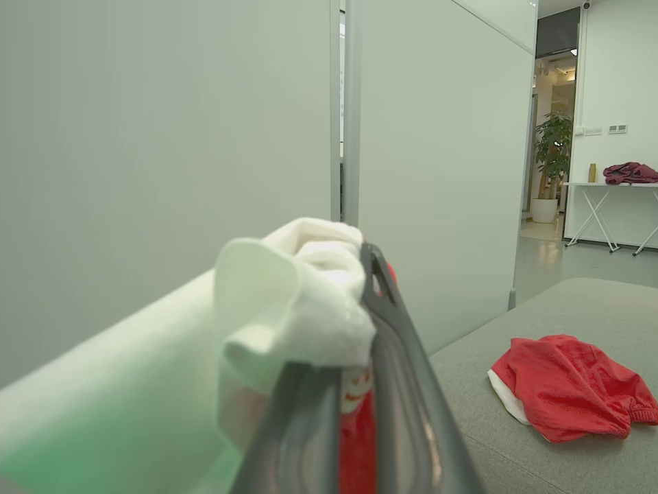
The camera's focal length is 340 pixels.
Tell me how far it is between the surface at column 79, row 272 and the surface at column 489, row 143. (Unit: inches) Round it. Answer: 47
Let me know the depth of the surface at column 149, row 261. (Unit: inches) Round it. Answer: 21
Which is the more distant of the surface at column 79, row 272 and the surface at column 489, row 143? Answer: surface at column 489, row 143
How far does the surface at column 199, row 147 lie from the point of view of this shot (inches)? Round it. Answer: 22
